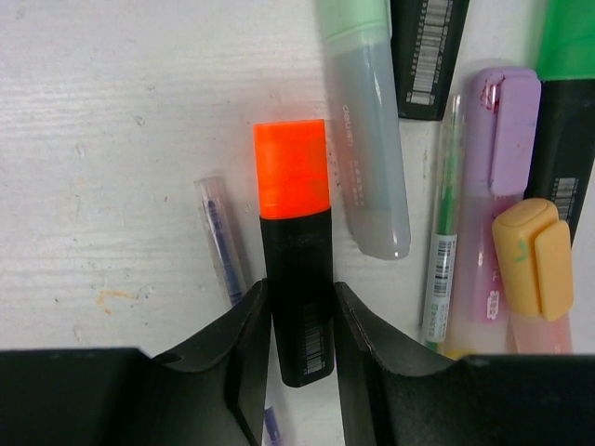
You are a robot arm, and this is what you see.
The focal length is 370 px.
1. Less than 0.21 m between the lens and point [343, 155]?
yep
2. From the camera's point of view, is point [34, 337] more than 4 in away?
yep
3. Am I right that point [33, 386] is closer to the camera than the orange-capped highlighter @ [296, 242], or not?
yep
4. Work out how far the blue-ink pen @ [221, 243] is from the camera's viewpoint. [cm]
The camera is 14.2 cm from the blue-ink pen @ [221, 243].
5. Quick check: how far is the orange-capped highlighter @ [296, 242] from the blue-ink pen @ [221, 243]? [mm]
About 33 mm apart.
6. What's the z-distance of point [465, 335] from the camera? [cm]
It's roughly 15.5 cm from the lens.
